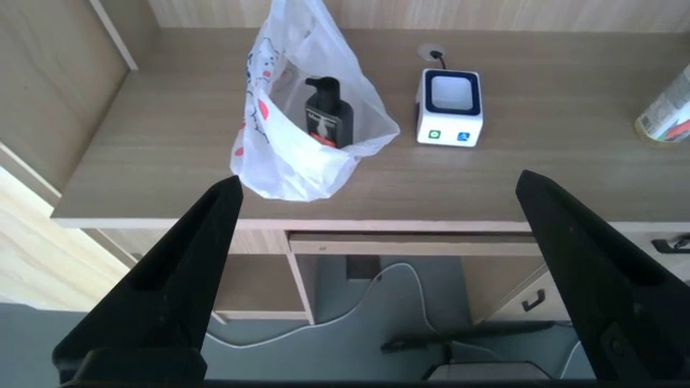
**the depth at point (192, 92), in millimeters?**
approx. 666 millimeters

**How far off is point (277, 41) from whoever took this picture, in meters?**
approx. 0.509 meters

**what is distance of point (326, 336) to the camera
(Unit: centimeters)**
approx. 111.0 centimeters

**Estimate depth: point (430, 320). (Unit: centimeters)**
approx. 113.8 centimeters

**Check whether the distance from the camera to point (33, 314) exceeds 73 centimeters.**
yep

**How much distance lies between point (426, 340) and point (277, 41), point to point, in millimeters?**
approx. 944 millimeters

